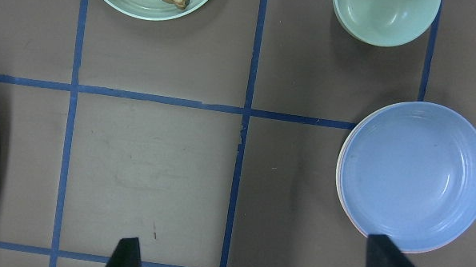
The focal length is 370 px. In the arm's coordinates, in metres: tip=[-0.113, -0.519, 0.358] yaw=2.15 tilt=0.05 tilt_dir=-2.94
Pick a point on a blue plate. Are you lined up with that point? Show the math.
Blue plate: pixel (407, 160)
Going straight down, the gripper lands at: (226, 136)
Gap right in the image ≈ 0.255 m
Gap up in the image ≈ -0.038 m
Image right, in the arm's axes = (cos(yaw), sin(yaw)) = (cos(2.15), sin(2.15)) = (-0.547, 0.837)
Image up, in the arm's axes = (-sin(yaw), cos(yaw)) = (-0.837, -0.547)
Move = gap right × image right + gap up × image up = 0.255 × (-0.547, 0.837) + (-0.038) × (-0.837, -0.547) = (-0.108, 0.234) m
New position = tip + move = (-0.113, -0.519) + (-0.108, 0.234) = (-0.221, -0.285) m
Length of the move = √((-0.108)² + 0.234²) = 0.258 m
Lined up (within 0.02 m)? 0.258 ≥ 0.02, so no
